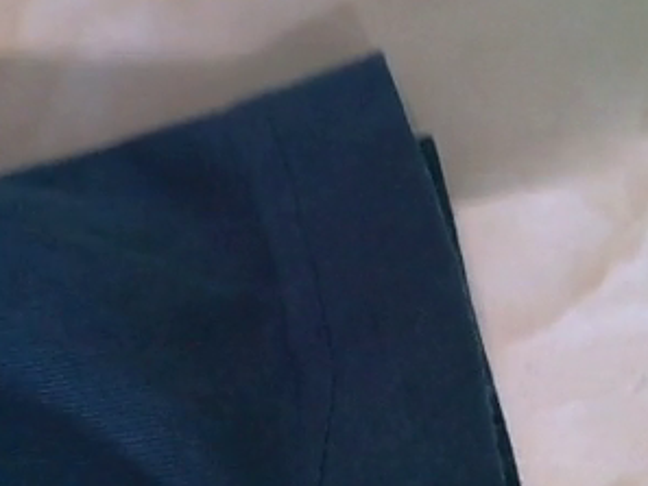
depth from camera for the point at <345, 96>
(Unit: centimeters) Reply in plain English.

The camera sees the point at <345, 96> at a depth of 14.6 cm.

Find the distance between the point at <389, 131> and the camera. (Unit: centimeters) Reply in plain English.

The distance from the camera to the point at <389, 131> is 14.3 cm.

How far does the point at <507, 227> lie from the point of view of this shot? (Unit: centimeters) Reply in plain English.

Looking through the camera, the point at <507, 227> is about 15.1 cm away.

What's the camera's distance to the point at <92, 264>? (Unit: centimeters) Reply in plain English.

In this image, the depth of the point at <92, 264> is roughly 14.8 cm.

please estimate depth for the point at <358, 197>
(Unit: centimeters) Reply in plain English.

Relative to the camera, the point at <358, 197> sits at a depth of 14.1 cm.

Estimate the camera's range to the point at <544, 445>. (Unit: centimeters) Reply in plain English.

The camera is separated from the point at <544, 445> by 15.7 cm.

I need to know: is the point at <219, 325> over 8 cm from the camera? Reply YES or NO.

YES

